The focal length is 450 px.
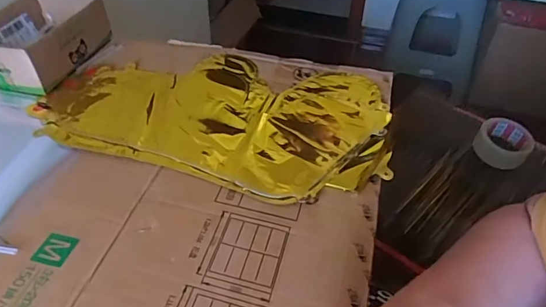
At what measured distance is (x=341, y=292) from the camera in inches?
16.33

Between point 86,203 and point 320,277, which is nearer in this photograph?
point 320,277

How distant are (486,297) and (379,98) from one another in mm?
359

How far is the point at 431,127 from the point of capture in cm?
97.5

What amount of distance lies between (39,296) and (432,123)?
83.6cm

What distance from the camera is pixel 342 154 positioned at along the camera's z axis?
0.539m

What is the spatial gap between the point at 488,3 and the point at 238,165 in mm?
1960

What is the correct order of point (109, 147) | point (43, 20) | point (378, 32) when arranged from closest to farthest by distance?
point (109, 147) → point (43, 20) → point (378, 32)

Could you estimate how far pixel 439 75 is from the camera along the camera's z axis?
6.921 feet

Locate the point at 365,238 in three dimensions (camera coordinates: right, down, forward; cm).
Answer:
(9.4, 8.6, 45.6)

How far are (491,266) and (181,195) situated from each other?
0.302 meters

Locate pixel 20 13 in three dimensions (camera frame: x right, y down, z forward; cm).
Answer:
(-40.5, -22.4, 70.9)

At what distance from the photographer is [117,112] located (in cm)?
58.5

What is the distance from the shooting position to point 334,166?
1.704 ft

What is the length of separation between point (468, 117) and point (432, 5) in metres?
1.220

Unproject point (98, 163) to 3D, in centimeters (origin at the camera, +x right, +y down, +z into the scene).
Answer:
(-20.1, 1.2, 51.4)

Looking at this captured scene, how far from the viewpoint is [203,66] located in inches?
26.57

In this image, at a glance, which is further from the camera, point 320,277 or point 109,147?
point 109,147

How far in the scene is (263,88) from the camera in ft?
2.126

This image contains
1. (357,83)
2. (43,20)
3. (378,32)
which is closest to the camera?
(357,83)

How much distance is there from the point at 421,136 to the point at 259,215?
0.575 meters

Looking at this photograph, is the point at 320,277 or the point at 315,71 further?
the point at 315,71

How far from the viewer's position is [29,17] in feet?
2.374
